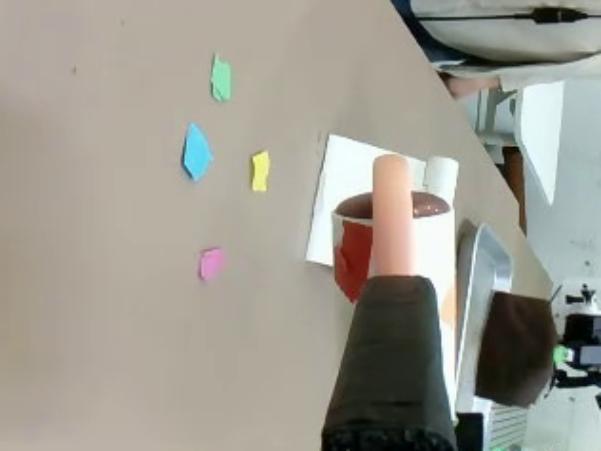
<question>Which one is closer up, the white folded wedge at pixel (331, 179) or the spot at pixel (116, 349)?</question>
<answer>The spot at pixel (116, 349) is the nearer one.</answer>
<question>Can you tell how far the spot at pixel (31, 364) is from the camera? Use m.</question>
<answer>Roughly 0.297 metres.</answer>
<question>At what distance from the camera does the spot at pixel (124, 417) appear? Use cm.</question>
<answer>Its depth is about 35.5 centimetres.</answer>
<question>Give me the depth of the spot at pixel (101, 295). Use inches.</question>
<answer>Depth: 13.2 inches.</answer>
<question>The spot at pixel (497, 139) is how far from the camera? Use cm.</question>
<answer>Estimated at 157.6 centimetres.</answer>
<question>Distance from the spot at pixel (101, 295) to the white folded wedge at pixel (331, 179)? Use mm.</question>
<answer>Somewhere around 246 millimetres.</answer>
